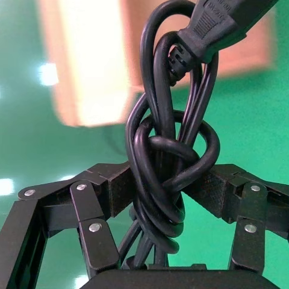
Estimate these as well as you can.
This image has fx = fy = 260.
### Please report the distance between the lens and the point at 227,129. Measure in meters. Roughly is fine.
approx. 0.37 m

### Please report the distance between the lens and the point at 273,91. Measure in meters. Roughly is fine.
approx. 0.34 m

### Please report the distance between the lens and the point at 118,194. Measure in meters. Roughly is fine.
approx. 0.13 m

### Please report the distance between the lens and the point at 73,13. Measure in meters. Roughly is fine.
approx. 0.44 m

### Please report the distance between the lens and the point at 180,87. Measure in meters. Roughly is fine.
approx. 0.39 m

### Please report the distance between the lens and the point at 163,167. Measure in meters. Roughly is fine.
approx. 0.14 m

